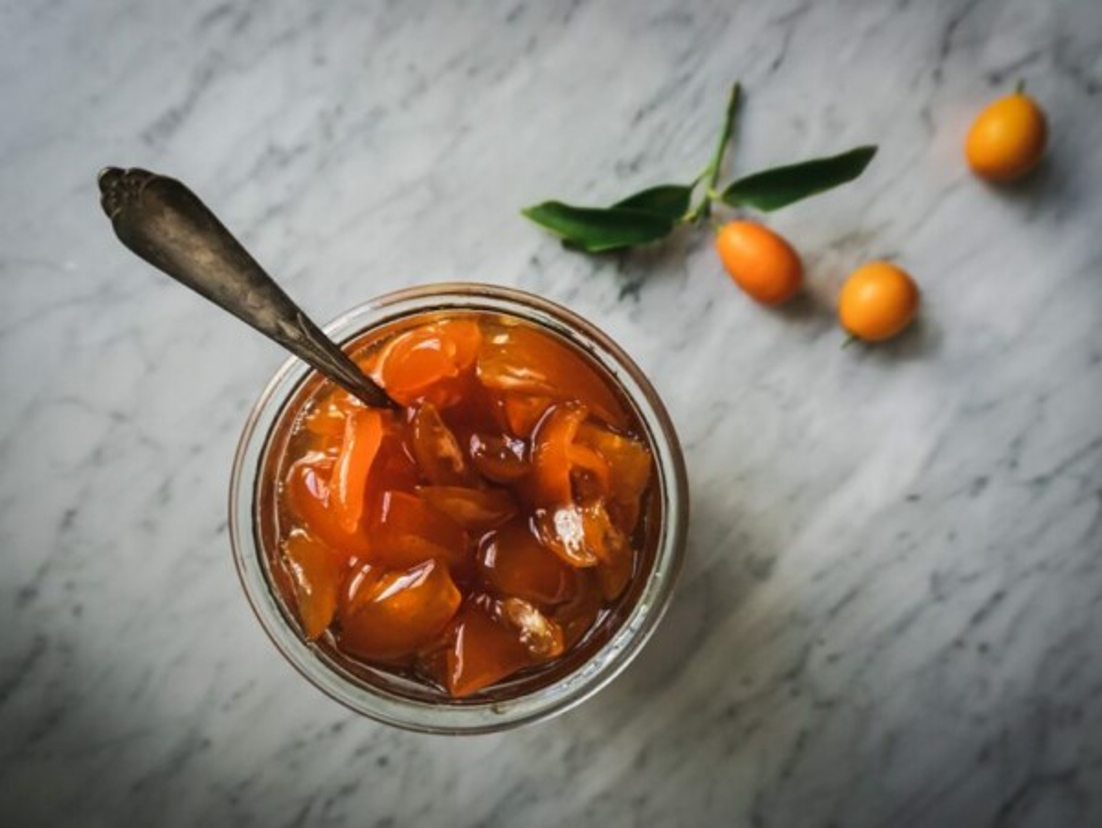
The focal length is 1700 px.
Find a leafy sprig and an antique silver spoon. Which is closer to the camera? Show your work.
Leafy sprig: at (680, 204), depth ≈ 45.9 cm
Antique silver spoon: at (221, 270), depth ≈ 35.9 cm
Compare the depths: 35.9 < 45.9
Closer: antique silver spoon
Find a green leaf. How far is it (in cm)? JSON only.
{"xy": [798, 180], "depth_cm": 45.2}
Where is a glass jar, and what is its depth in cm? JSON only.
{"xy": [509, 694], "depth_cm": 40.9}
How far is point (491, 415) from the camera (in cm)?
39.6
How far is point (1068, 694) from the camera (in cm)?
46.9
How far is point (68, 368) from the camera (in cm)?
46.0
